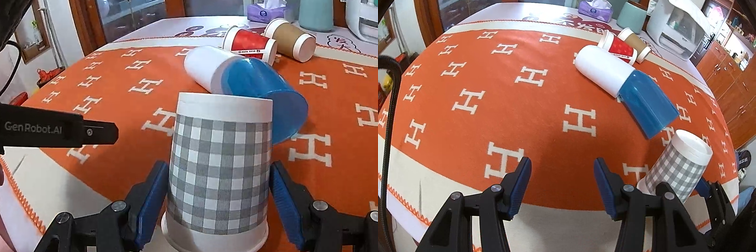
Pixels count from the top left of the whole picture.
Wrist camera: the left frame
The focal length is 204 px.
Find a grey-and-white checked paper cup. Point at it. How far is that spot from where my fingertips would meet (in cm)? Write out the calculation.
Where the fingertips would meet: at (219, 172), depth ≈ 12.9 cm
Grey-and-white checked paper cup: at (219, 174), depth ≈ 8.8 cm
Forward = object depth - fingertip depth = 8.8 - 12.9 = -4.1 cm
Right of the fingertips ≈ 0.0 cm
Down from the fingertips ≈ -1.1 cm
Total distance = √(forward² + right² + down²) = √((-4.1)² + 0.0² + (-1.1)²) = 4.2 cm
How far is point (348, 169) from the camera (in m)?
0.166
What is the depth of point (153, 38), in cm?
58.1
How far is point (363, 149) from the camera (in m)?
0.181
